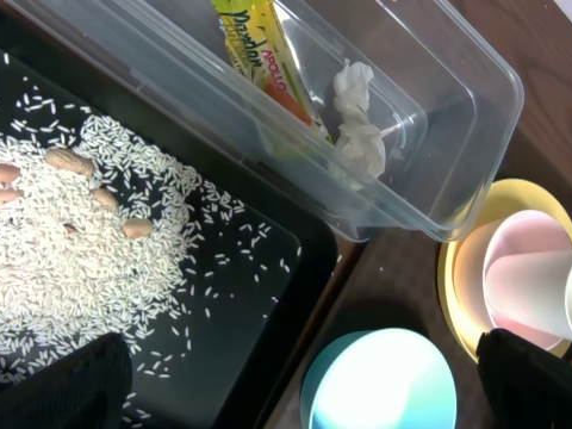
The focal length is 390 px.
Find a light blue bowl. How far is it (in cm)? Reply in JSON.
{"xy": [379, 385], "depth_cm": 30.5}
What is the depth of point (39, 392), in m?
0.065
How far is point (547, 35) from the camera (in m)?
0.437
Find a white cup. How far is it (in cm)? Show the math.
Location: (557, 291)
Edge pixels: (554, 252), (560, 336)
Apparent size = √((560 - 554)² + (336 - 252)²) = 84 px
True size ≈ 6.4 cm
Distance = focal length · true size / apparent size = 390 · 6.4 / 84 = 29.7 cm
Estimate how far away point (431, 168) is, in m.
0.292
